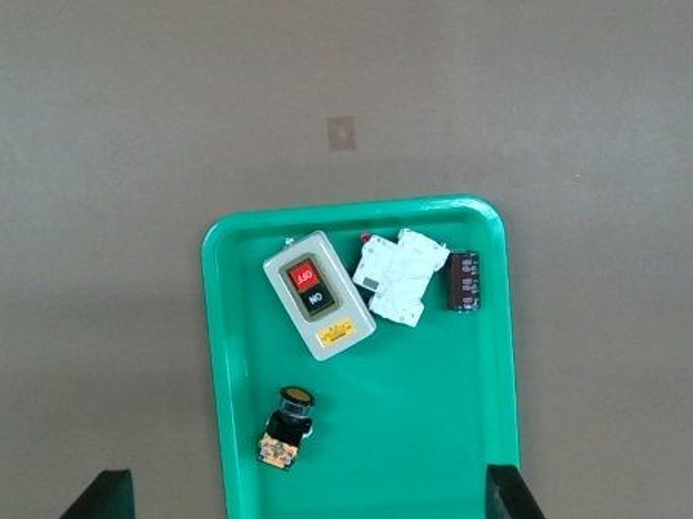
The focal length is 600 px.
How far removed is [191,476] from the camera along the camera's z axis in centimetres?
56.3

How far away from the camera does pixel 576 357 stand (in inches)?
21.44

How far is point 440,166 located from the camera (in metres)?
0.53

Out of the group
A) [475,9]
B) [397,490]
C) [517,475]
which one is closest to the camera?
[517,475]

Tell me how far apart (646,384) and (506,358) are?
14.1 centimetres

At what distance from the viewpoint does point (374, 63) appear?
52.7 centimetres

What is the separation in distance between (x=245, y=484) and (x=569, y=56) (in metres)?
0.48

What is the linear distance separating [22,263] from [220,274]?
19.3 centimetres

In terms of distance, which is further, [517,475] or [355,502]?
[355,502]

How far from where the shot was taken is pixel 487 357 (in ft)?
1.77

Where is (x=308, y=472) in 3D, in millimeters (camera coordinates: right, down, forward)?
(-36, 199, 558)

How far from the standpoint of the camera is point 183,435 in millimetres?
559

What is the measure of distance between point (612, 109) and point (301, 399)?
37.8 centimetres

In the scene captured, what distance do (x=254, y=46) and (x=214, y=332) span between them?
256mm

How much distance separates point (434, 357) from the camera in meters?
0.55

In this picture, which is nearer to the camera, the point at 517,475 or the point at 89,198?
the point at 517,475

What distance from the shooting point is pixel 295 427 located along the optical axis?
1.730ft

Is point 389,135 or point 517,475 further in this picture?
point 389,135

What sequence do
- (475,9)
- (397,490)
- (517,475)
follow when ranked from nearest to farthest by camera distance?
(517,475)
(475,9)
(397,490)

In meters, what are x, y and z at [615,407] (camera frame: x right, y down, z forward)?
(0.249, 0.137, 0.547)

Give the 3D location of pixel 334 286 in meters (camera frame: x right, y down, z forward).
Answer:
(-0.010, 0.022, 0.492)

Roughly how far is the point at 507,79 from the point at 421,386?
0.29 m

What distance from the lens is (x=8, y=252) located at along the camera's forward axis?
54.9cm
